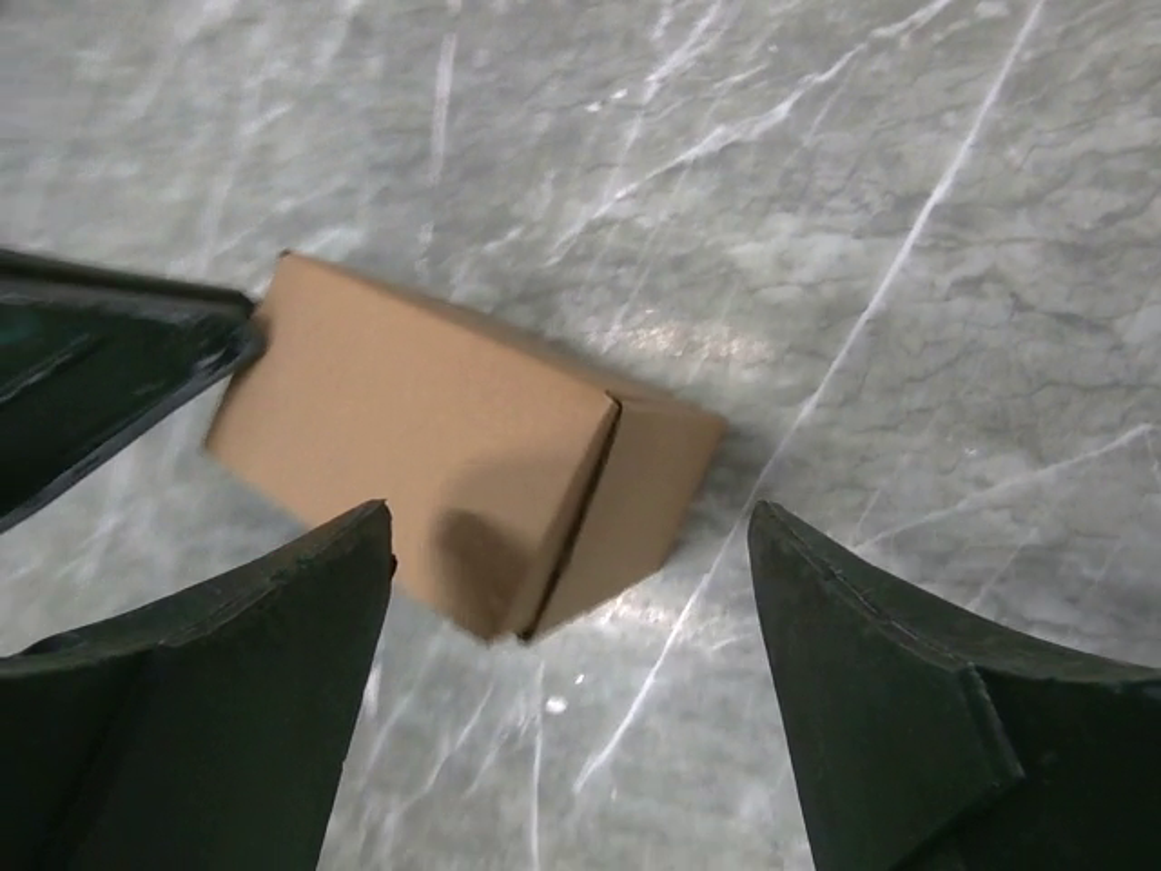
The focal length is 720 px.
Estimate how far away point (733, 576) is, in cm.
24.6
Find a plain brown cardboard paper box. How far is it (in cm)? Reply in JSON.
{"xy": [537, 476], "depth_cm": 15.3}
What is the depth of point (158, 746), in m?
0.070
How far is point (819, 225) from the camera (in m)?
0.236
